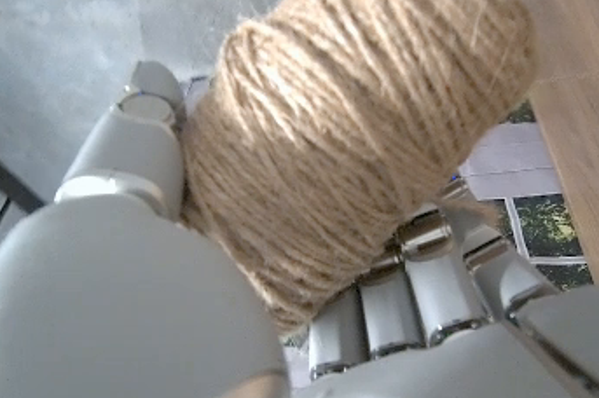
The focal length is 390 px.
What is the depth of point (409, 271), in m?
0.111
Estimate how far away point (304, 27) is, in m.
0.085
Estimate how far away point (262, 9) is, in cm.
89.1
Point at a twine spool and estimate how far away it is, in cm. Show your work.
Pixel: (374, 75)
Edge pixels: (258, 21), (441, 186)
Span in the image = √((441 − 258)² + (186 − 21)²) = 246 px
Actual span ≈ 5.6 cm
Depth = focal length × actual span ÷ span in the image = 390 × 5.6 ÷ 246 = 8.9 cm
